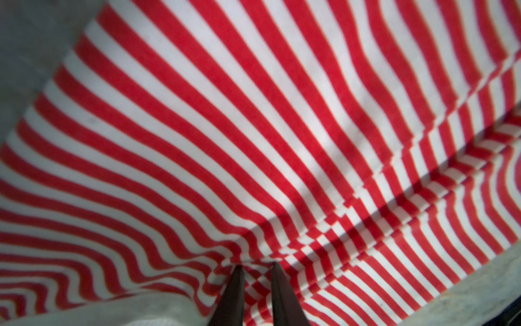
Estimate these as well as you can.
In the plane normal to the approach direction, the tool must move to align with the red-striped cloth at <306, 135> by 1.9 centimeters right and 6.7 centimeters up.
